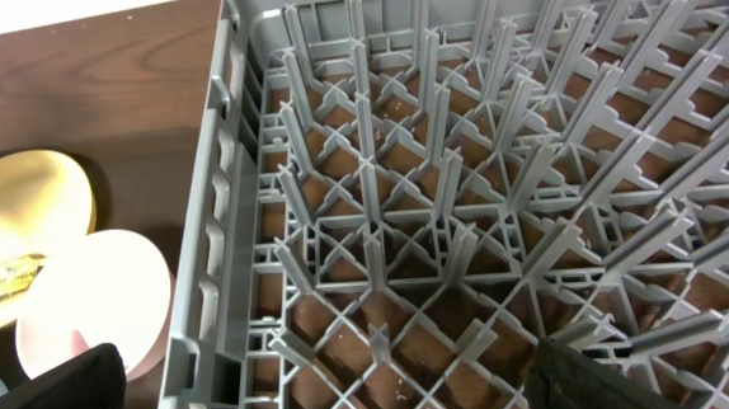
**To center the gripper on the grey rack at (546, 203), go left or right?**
right

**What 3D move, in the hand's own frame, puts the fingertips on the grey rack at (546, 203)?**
right by 17.0 centimeters / down by 4.1 centimeters / forward by 21.8 centimeters

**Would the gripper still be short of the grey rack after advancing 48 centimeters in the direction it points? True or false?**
false

